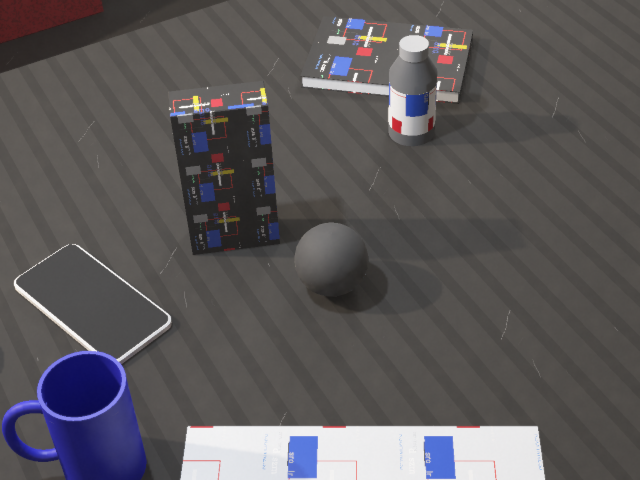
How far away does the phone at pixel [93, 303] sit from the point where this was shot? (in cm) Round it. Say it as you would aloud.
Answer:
One hundred five centimetres
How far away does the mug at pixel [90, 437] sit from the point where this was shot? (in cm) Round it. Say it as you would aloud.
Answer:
Eighty-four centimetres
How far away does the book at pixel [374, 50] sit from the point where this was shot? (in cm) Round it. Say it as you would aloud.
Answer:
One hundred thirty-one centimetres
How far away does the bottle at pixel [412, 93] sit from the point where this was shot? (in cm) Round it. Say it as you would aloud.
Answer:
One hundred sixteen centimetres
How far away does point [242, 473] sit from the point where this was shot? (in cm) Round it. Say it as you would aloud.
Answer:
Ninety-two centimetres
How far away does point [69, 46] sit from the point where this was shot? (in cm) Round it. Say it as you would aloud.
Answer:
Two hundred fifty-eight centimetres
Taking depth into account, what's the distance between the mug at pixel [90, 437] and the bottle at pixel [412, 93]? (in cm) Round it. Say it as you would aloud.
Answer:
Fifty-one centimetres
